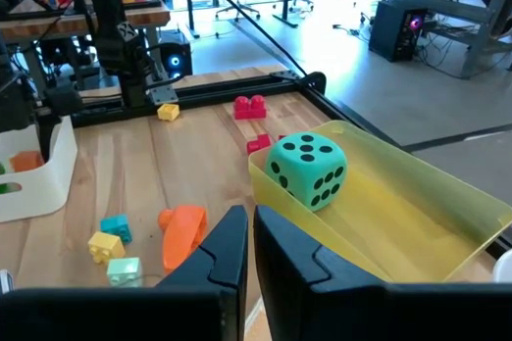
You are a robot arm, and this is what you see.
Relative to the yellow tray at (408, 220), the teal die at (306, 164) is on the left in the image.
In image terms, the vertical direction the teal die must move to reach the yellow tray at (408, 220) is down.
